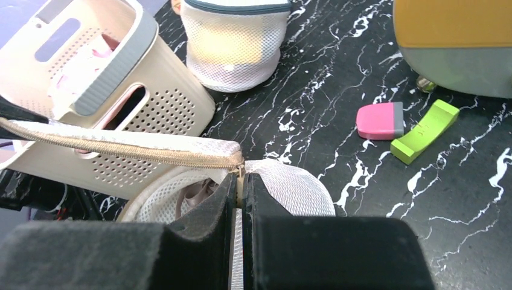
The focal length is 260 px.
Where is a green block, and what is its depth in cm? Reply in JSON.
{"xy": [409, 145], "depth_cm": 28.9}
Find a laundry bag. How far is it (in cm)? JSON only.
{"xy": [235, 29], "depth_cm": 37.6}
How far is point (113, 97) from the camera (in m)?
0.303
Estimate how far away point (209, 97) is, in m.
0.439
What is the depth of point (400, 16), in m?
0.232
